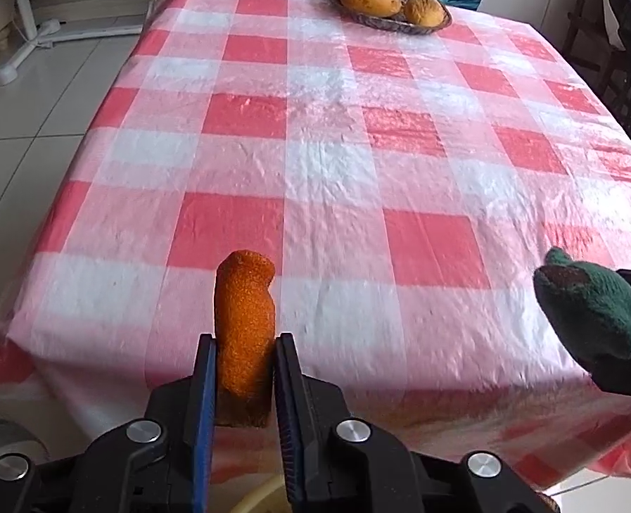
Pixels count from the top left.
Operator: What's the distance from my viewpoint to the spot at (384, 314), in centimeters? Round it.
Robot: 21 centimeters
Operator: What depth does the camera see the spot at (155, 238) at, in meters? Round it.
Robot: 0.21 meters
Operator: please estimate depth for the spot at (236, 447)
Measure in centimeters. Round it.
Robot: 30 centimeters
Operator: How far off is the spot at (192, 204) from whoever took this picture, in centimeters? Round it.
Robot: 23 centimeters
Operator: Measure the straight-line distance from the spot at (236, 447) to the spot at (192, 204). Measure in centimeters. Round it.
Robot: 18 centimeters
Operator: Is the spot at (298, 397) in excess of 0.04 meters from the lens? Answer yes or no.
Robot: yes
